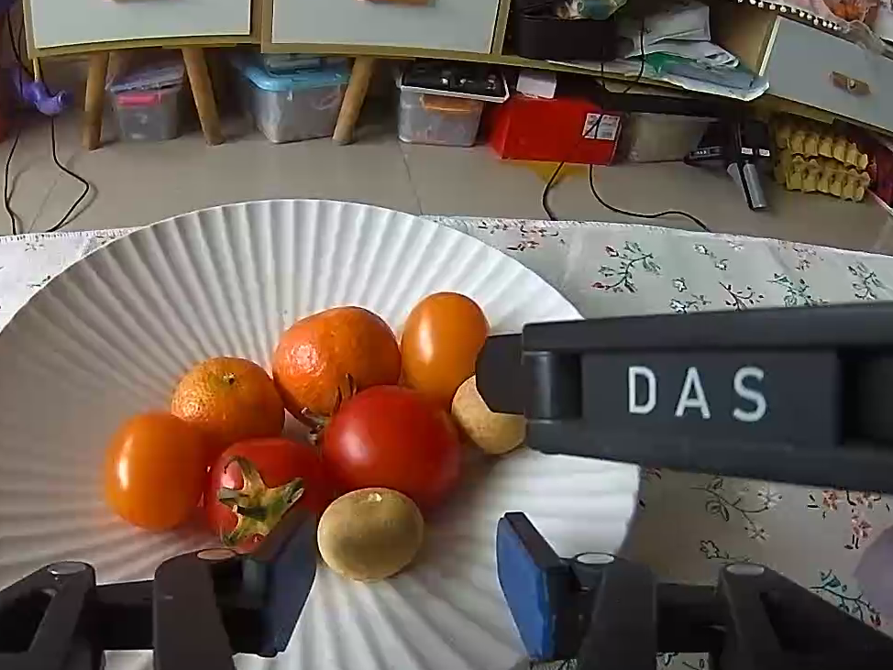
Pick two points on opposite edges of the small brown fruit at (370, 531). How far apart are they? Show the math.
True size ~ 2.4 cm
Opposite edges: (359, 490), (384, 580)
Size in pixels = sqrt((384 - 359)**2 + (580 - 490)**2) = 93 px
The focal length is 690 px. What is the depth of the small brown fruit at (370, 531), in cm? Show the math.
Distance = focal length * true size / size in pixels = 690 * 2.4 / 93 = 17.8 cm
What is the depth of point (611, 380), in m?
0.086
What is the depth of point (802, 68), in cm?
102.1
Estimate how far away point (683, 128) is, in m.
1.138
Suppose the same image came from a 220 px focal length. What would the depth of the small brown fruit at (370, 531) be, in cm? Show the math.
Distance = focal length * true size / size in pixels = 220 * 2.4 / 93 = 5.7 cm
